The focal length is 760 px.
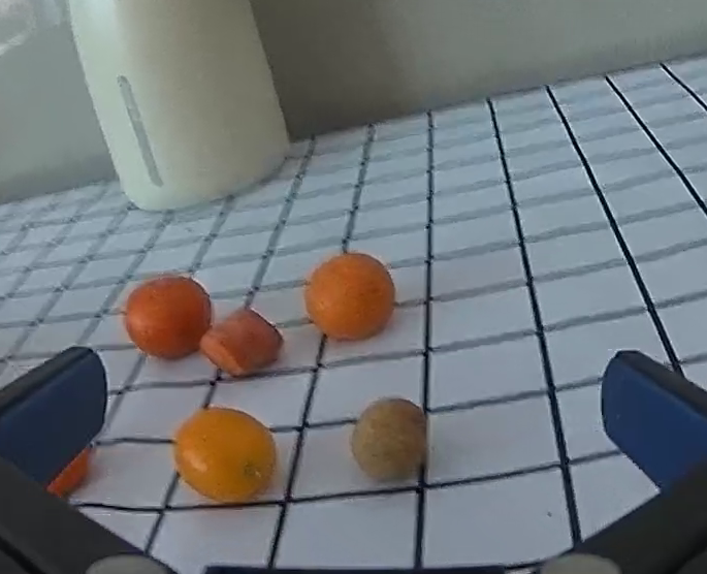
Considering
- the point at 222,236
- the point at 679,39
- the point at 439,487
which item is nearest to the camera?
the point at 439,487

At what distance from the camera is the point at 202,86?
0.498 meters

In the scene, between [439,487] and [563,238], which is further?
[563,238]

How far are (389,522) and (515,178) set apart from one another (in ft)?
0.854

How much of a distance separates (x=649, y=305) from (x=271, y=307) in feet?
0.600

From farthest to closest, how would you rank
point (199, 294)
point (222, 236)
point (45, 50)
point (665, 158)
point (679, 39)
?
point (45, 50) > point (679, 39) > point (222, 236) > point (665, 158) > point (199, 294)

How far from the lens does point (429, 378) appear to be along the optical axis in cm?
30.1

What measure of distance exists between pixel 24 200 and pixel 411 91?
14.39 inches

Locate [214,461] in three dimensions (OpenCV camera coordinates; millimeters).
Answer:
(-46, 60, 253)

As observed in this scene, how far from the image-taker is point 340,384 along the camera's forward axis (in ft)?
1.027

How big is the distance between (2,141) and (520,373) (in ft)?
1.911

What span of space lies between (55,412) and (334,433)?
18.1 cm

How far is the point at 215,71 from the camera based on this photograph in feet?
1.636

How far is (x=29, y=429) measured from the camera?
10.6cm

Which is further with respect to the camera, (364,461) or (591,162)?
(591,162)

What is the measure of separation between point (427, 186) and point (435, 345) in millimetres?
172

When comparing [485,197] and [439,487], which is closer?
[439,487]

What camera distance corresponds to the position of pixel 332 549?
234 mm

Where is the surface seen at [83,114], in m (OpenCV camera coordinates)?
(-0.245, -0.151, 0.655)

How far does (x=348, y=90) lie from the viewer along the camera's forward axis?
2.023 ft

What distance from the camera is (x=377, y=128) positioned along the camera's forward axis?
1.926 feet

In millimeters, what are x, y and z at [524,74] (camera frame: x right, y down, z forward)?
(139, -169, 595)

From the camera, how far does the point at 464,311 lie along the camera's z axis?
33.6 cm
